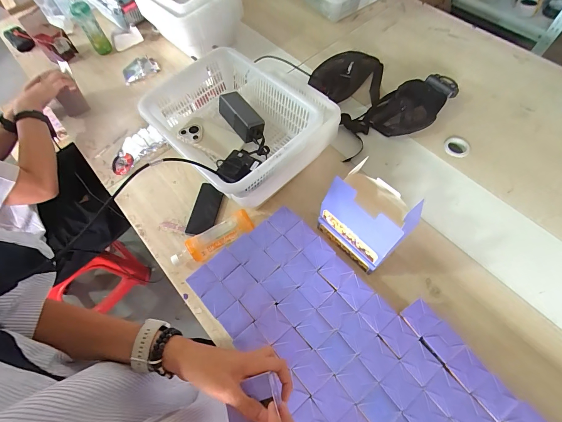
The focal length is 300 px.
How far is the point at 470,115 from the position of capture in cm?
96.3

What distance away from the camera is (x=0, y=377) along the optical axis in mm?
257

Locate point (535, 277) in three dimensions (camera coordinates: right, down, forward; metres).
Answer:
(0.598, 0.156, 0.710)

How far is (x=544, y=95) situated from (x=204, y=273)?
3.934ft

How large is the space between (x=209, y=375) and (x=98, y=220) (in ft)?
2.97

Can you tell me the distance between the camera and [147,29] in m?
1.22

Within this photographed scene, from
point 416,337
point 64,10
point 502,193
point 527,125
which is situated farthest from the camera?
point 64,10

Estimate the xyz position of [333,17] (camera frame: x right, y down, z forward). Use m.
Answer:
(0.213, -0.792, 1.231)

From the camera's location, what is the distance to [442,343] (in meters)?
0.61

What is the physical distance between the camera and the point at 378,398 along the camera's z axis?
0.57 meters

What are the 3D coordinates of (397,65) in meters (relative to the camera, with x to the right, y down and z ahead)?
(0.420, -0.522, 1.084)

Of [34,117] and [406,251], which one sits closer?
[406,251]

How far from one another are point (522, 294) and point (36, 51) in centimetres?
180.2

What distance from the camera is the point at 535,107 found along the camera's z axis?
960mm

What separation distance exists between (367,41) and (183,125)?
2.786ft

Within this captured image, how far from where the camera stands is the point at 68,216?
1.07 metres

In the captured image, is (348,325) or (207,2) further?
(207,2)

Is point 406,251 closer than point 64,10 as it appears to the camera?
Yes

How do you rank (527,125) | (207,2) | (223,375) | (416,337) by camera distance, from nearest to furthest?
(223,375), (416,337), (527,125), (207,2)

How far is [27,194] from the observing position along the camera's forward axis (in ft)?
2.65

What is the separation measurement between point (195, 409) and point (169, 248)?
1.572 ft

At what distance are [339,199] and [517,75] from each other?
2.953 feet

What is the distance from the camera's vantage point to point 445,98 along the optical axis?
0.96 metres
